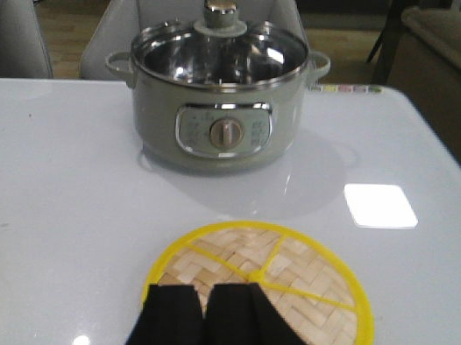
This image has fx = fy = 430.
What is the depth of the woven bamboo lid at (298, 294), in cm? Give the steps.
Real size ≈ 21.4 cm
Edges: (173, 242), (372, 325)
Size in pixels = √((372 − 173)² + (325 − 242)²) = 216 px
Distance from the camera = focal length × real size / size in pixels = 430 × 21.4 / 216 = 42.6 cm
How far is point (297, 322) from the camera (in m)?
0.391
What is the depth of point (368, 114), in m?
0.737
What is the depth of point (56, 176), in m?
0.591
